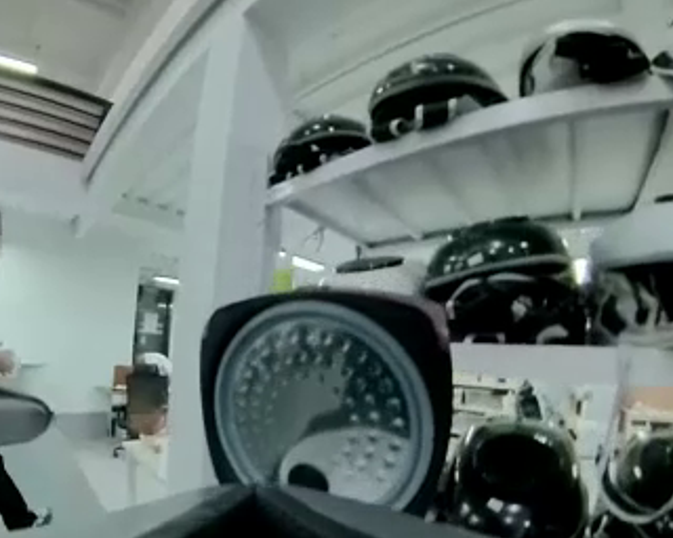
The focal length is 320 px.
When point (87, 108) and point (383, 272) are compared by distance to the camera, the closer is point (383, 272).
The distance from the camera to point (38, 242) is 2.82 metres.
Subtracting the depth of point (467, 518) from that of point (190, 219) gives 0.44 metres.
Comparing how far point (411, 47) and point (99, 133) are from the camera, the nearer is point (411, 47).
The estimated distance from point (411, 47) to point (383, 272) is 1.42 metres.
Between point (99, 133) and point (87, 108), the distance is 1.15 metres.
